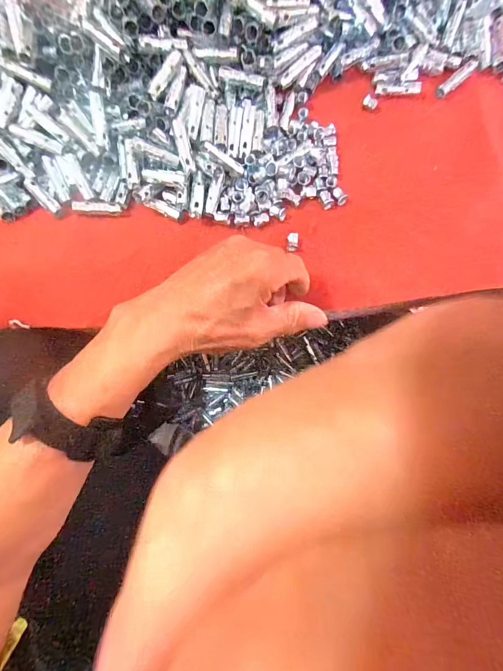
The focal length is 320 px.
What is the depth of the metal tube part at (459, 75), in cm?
29.8
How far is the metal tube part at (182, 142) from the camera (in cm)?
27.0
